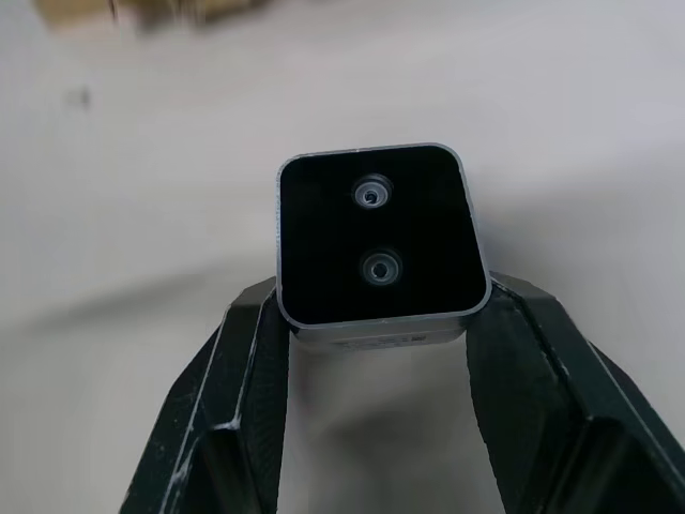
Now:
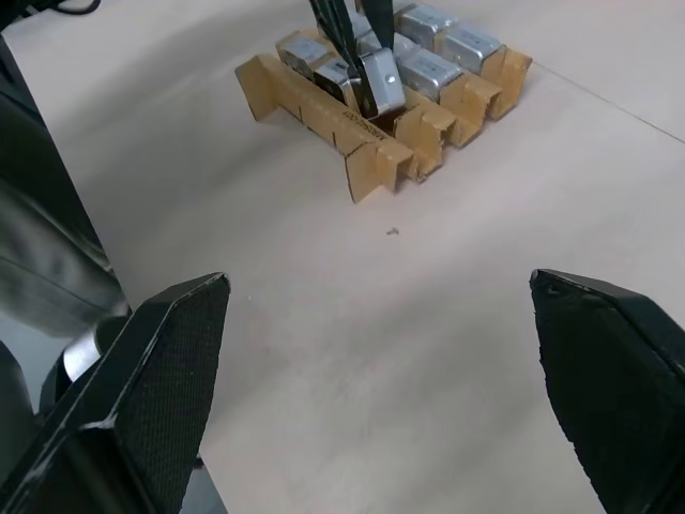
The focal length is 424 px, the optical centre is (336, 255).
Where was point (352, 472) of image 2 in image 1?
out of view
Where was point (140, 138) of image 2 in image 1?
out of view
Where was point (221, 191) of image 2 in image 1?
out of view
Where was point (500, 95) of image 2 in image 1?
out of view
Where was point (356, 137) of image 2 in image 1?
out of view
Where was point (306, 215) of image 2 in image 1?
out of view
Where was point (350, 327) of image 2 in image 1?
out of view
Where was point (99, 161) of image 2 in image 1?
out of view
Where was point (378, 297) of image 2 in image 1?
out of view
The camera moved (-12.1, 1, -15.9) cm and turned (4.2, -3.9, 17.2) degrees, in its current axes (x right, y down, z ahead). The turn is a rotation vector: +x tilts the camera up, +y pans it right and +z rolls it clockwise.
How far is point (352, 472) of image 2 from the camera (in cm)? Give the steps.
Same point in image 1: out of view, so can't triangulate
Depth ≈ 22.6 cm
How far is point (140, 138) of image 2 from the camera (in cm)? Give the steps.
Same point in image 1: out of view, so can't triangulate
Depth ≈ 39.6 cm
